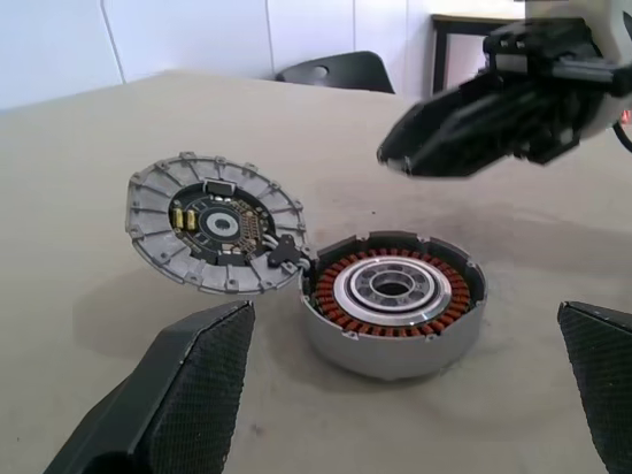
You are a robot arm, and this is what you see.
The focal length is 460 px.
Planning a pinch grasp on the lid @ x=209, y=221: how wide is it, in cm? Probably around 8.6 centimeters.
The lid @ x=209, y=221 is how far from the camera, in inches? 9.0 inches or so.
